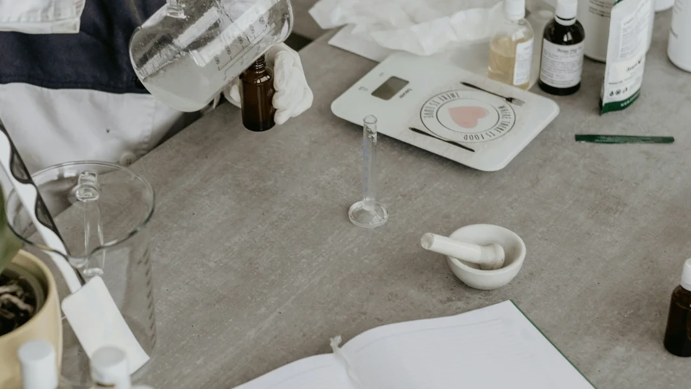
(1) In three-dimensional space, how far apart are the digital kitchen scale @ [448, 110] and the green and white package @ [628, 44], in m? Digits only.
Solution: 0.18
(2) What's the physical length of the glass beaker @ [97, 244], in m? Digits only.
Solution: 0.17
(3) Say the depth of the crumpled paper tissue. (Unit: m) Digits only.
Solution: 1.41
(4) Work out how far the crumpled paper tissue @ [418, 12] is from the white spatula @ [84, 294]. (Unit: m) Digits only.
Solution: 0.59
